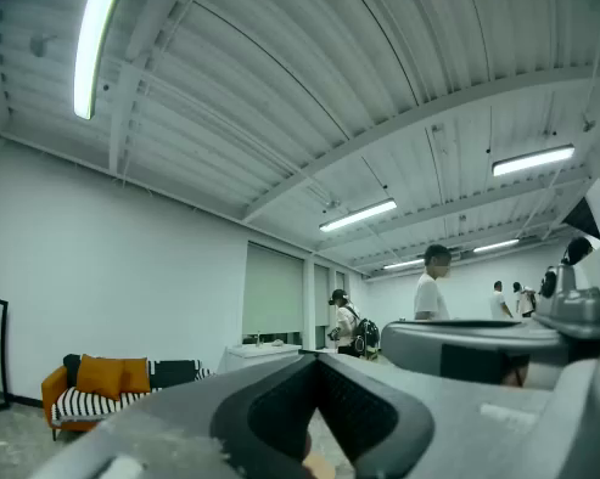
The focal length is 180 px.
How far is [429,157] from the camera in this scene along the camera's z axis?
5.771ft

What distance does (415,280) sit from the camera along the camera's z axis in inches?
183.56

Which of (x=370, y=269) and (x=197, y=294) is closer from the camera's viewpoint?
(x=197, y=294)

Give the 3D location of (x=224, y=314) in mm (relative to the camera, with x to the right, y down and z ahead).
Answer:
(-1055, 1015, 2335)

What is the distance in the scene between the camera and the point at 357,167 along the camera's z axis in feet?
6.674

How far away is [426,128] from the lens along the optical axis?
144.9 centimetres

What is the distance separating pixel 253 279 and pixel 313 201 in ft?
5.267

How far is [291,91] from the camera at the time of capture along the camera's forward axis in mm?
1306

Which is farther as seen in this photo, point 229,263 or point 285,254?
point 285,254

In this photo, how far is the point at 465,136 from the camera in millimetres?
1405

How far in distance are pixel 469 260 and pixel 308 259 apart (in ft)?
13.809

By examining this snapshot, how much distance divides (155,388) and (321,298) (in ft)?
11.838

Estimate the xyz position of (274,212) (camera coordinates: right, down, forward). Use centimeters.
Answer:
(-40.7, -44.0, 295.2)

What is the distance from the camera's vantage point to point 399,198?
2500 millimetres

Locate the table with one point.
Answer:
(321, 477)

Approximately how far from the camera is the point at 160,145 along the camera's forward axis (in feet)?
5.446

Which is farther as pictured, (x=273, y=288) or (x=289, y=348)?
(x=273, y=288)

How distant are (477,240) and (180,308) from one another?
5522 mm
